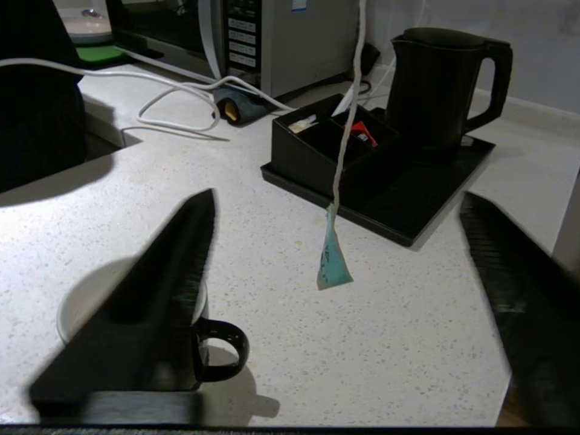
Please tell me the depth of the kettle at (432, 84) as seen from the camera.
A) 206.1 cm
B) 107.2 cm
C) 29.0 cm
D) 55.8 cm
D)
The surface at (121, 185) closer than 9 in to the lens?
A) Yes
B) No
B)
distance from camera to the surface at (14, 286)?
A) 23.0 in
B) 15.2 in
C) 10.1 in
B)
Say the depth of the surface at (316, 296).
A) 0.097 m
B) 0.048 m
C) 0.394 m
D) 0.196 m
C)
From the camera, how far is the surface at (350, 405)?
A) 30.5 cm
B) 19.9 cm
A)
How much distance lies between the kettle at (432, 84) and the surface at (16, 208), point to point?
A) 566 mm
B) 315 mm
A)
